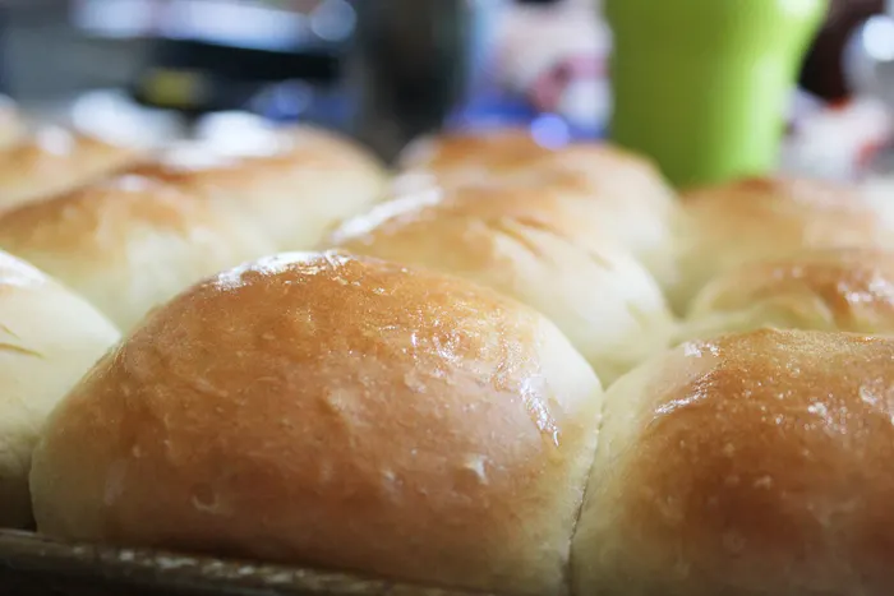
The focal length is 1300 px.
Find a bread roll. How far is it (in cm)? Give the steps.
Position in the image: (529, 263)
Opposite edges: (381, 204), (672, 322)
Apparent size = √((672 - 381)² + (322 - 204)²) = 314 px
Real size ≈ 6.0 cm
Distance = focal length · real size / apparent size = 1300 · 6.0 / 314 = 24.8 cm
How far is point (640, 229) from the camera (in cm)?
29.8
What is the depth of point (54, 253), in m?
0.252
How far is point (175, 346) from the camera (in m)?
0.200
